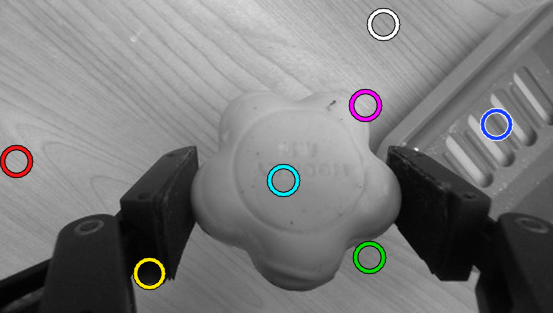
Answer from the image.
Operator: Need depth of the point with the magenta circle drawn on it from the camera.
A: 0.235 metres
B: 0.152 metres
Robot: B
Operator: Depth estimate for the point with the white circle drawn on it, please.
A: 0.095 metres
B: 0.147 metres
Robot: B
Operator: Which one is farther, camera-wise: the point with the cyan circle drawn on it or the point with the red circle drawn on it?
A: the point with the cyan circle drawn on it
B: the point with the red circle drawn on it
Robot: B
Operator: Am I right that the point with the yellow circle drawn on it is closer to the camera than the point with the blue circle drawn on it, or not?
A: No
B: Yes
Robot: B
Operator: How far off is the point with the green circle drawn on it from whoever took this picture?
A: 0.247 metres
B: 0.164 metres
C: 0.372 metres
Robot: B
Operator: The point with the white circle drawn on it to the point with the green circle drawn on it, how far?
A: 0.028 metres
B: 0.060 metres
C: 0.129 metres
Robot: C
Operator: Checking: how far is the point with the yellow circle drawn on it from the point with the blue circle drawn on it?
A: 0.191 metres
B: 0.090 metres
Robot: A
